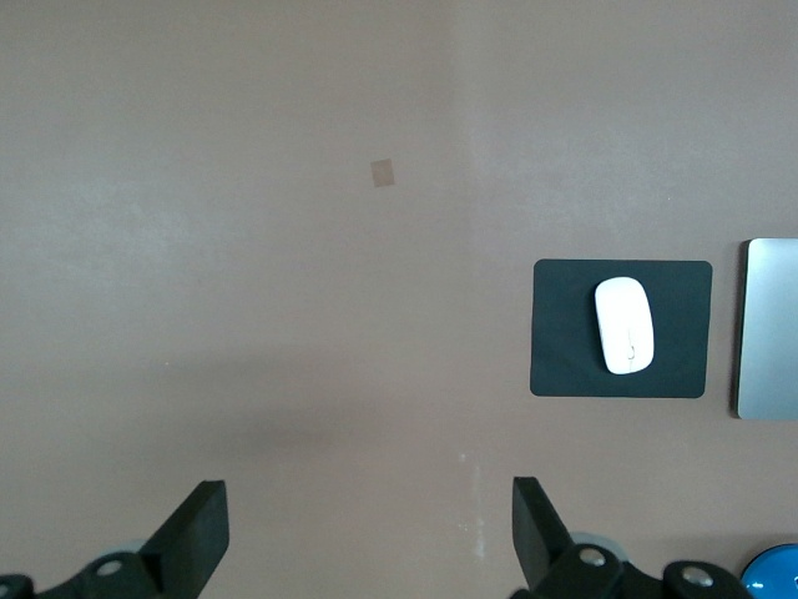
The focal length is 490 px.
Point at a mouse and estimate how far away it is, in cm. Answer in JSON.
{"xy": [621, 300], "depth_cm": 54.5}
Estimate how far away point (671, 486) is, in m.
0.584
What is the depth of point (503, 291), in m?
0.569
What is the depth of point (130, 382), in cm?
59.1
